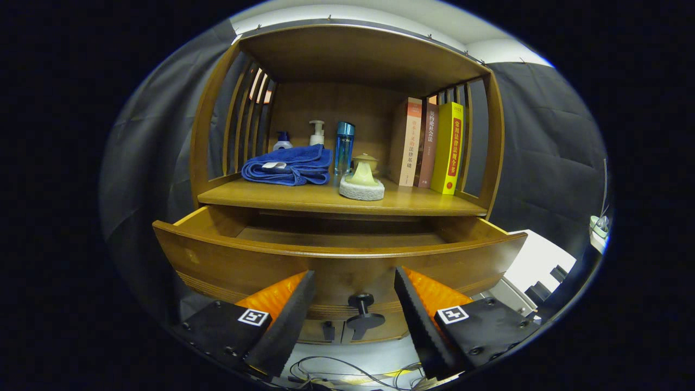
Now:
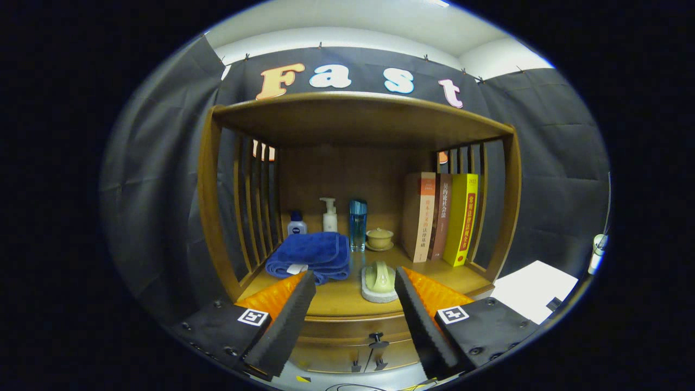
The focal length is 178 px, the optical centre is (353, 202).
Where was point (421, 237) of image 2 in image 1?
[407, 157]
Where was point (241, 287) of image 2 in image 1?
[211, 184]
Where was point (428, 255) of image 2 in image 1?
[414, 180]
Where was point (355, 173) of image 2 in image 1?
[347, 104]
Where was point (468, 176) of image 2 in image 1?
[453, 104]
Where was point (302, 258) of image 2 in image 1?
[282, 158]
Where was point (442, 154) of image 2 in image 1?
[431, 98]
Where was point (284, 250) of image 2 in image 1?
[264, 155]
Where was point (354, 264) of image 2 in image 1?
[336, 180]
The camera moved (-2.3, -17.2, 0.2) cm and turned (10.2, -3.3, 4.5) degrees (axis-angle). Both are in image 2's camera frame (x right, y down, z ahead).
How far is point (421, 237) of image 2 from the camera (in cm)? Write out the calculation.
Match in image 1: (407, 157)
Lens distortion: too large to triangulate
Depth ≈ 43.6 cm
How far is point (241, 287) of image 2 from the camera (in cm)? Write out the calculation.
Match in image 1: (211, 184)
Lens distortion: too large to triangulate
Depth ≈ 26.9 cm
